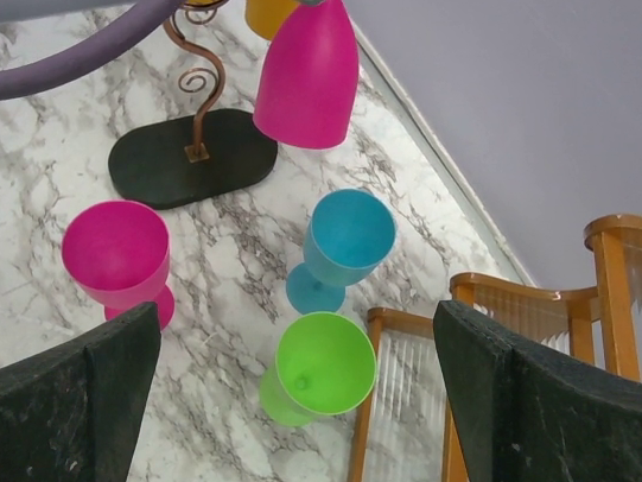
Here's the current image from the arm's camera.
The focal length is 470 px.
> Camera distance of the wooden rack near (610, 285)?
31.0 cm
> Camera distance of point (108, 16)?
70.3 cm
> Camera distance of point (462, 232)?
67.0 cm
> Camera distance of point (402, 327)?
56.2 cm
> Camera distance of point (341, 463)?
49.7 cm
